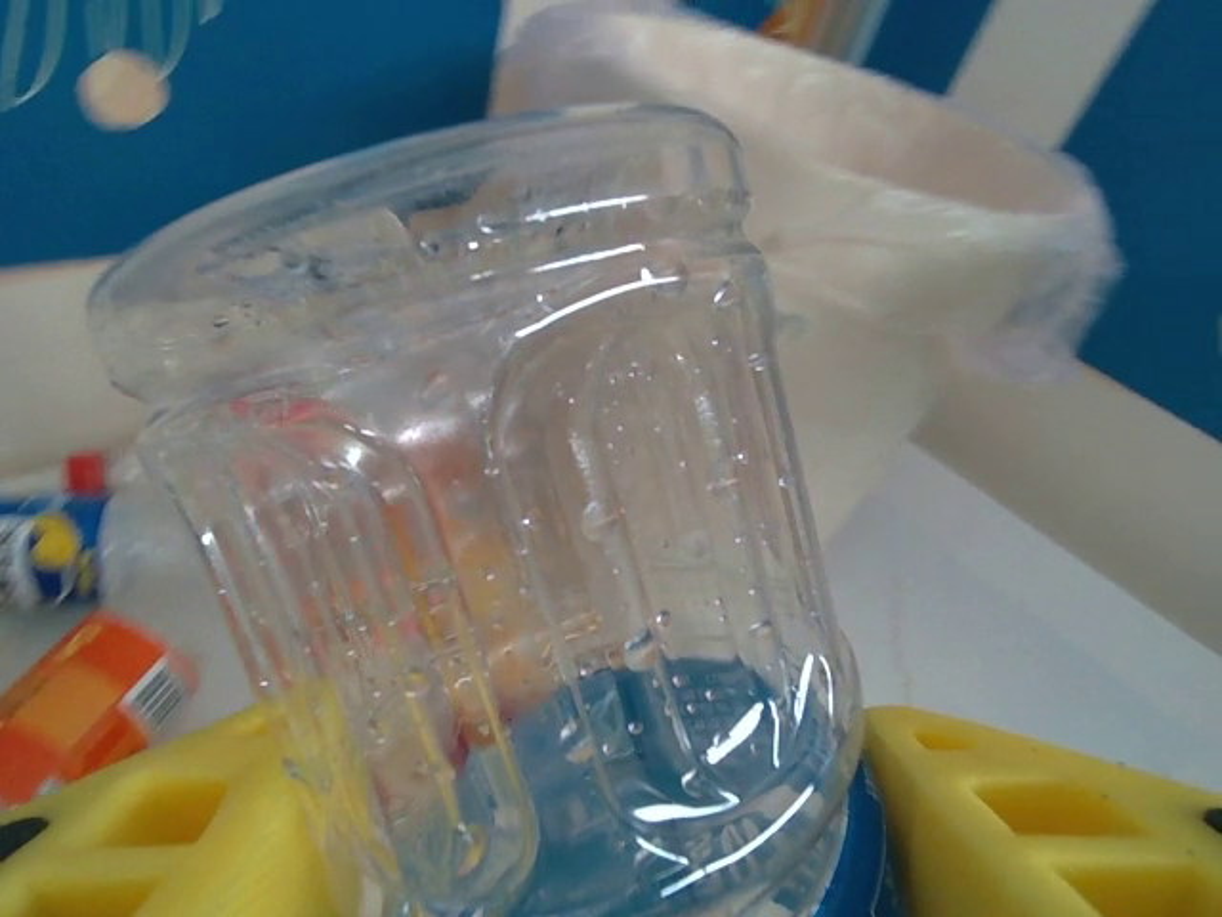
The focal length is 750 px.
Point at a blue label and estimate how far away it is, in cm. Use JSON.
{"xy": [48, 533], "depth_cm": 35.0}
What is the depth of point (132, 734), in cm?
30.7
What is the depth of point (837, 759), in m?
0.07
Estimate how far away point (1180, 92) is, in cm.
58.1
